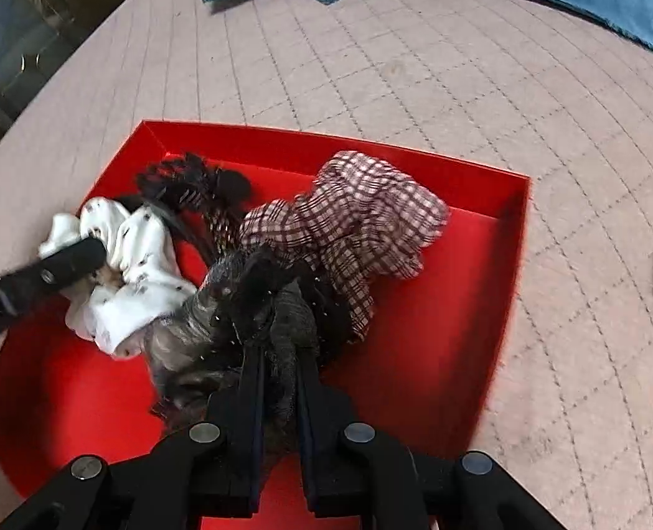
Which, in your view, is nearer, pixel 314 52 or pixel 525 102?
pixel 525 102

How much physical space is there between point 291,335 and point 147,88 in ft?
1.038

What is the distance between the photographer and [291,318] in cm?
12.0

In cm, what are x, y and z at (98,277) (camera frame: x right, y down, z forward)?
(-10.5, 0.6, 15.4)

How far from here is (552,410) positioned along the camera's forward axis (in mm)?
134

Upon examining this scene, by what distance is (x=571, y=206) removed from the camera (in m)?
0.170

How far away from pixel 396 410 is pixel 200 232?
12.0 cm

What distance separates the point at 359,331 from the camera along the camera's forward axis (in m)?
0.149

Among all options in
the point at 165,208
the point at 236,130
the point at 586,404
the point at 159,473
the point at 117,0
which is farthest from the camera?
the point at 117,0

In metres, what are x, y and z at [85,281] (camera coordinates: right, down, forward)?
(-0.110, 0.008, 0.150)

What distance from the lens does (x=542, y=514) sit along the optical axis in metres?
0.051

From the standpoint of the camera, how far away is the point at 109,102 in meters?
0.322

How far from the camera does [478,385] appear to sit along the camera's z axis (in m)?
0.131

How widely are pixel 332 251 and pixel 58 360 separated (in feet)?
0.587

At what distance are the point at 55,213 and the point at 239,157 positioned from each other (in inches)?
7.08

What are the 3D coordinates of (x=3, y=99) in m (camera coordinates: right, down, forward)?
(-0.745, -0.397, 0.594)

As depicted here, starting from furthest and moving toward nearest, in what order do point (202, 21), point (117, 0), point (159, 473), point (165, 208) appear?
point (117, 0), point (202, 21), point (165, 208), point (159, 473)

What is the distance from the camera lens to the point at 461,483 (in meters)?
0.062

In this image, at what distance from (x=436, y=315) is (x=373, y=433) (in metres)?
0.094

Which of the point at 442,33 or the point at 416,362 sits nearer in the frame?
the point at 416,362

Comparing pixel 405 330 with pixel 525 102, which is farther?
pixel 525 102

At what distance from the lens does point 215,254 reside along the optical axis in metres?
0.164

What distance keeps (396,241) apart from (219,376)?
0.085 m
